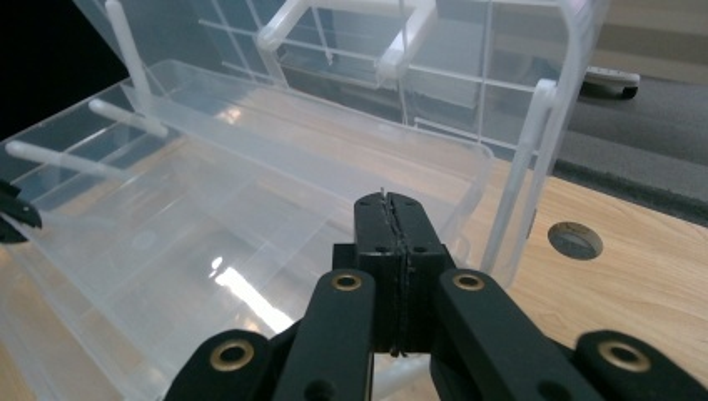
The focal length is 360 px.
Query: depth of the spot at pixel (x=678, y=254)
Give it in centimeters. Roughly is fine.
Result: 34 centimeters.
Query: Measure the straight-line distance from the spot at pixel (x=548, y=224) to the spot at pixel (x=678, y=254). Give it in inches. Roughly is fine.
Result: 4 inches.
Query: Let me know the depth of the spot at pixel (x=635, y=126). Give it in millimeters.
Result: 1411 millimeters.
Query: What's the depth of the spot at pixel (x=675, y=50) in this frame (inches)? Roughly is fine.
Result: 40 inches.
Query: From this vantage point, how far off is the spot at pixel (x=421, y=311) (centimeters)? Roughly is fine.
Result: 8 centimeters.
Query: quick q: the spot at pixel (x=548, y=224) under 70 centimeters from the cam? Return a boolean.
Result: True
